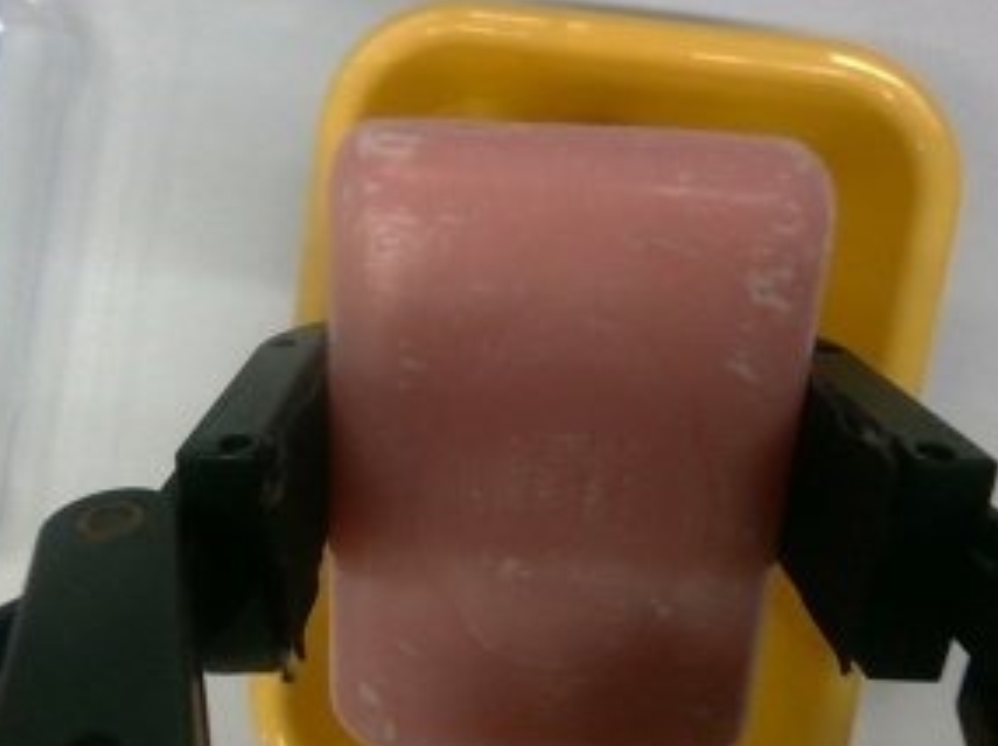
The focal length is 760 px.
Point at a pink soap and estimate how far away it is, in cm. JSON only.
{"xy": [576, 401], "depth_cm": 6.7}
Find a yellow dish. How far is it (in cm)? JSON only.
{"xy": [894, 152], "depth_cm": 10.6}
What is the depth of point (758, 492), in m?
0.072
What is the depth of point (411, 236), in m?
0.065
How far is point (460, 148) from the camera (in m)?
0.066
